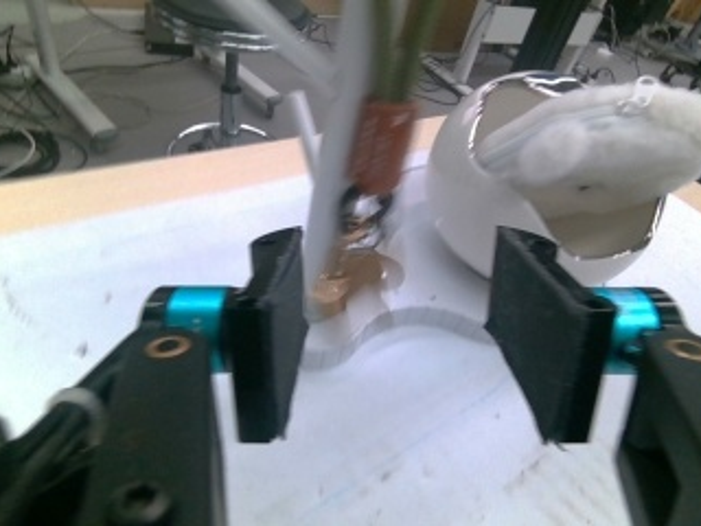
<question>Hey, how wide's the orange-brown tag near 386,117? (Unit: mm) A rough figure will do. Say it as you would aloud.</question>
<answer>Eighteen millimetres.</answer>
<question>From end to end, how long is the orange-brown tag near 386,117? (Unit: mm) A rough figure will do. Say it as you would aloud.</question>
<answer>Thirty-four millimetres.</answer>
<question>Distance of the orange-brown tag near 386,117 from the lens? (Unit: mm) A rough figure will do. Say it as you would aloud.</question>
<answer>One hundred sixty-five millimetres.</answer>
